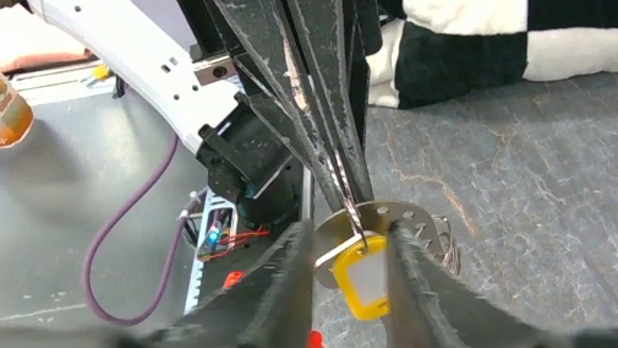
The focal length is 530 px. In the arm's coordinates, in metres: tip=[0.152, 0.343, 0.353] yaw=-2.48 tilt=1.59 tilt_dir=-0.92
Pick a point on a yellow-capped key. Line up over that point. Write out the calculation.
Yellow-capped key: pixel (359, 267)
Going straight down, the gripper lands at: (359, 266)
Gap right in the image: about -0.001 m
Gap up in the image: about -0.001 m
Image right, in the arm's axes = (cos(yaw), sin(yaw)) = (cos(-2.48), sin(-2.48)) = (-0.789, -0.614)
Image up, in the arm's axes = (-sin(yaw), cos(yaw)) = (0.614, -0.789)
Move = gap right * image right + gap up * image up = -0.001 * (-0.789, -0.614) + (-0.001) * (0.614, -0.789) = (0.000, 0.001) m
Goal = tip + move = (0.152, 0.343) + (0.000, 0.001) = (0.152, 0.344) m
Distance to move = sqrt(0.000^2 + 0.001^2) = 0.001 m
Lined up before moving (within 0.02 m)? 0.001 < 0.02, so yes
